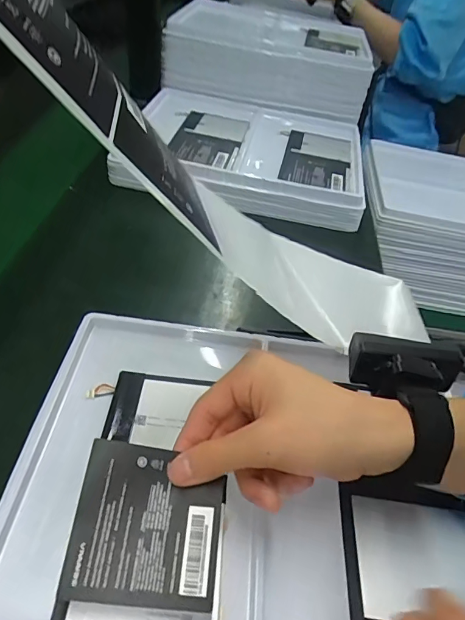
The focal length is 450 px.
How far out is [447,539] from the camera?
0.318 metres

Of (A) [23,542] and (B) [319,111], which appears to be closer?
(A) [23,542]

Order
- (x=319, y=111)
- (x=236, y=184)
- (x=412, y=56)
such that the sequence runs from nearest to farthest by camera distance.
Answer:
(x=236, y=184) → (x=319, y=111) → (x=412, y=56)

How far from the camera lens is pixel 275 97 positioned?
2.310 feet

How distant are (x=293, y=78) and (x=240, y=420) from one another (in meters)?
0.602

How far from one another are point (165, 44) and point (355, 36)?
0.358 m

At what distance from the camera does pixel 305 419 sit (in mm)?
254

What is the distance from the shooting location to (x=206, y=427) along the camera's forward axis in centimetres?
27.7

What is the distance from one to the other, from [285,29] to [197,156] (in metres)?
0.410

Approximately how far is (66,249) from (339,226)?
0.325 m

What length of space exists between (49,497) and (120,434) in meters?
0.062

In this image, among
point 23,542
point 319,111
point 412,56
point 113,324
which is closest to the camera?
point 23,542

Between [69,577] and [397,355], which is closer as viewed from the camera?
[69,577]

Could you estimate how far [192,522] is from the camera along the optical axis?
25.5 cm

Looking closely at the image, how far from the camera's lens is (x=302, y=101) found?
27.67 inches

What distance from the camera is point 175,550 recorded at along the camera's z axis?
24.7 centimetres

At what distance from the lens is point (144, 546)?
0.809ft

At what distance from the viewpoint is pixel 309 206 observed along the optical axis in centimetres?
55.0

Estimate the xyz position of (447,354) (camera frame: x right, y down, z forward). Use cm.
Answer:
(14.4, 3.0, 30.2)

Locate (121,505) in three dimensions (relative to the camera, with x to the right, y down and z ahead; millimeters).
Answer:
(-63, 111, 254)

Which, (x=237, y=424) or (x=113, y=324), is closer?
(x=237, y=424)

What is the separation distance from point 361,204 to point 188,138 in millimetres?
251

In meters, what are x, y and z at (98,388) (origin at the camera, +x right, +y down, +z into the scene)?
(-0.105, 0.062, 0.351)
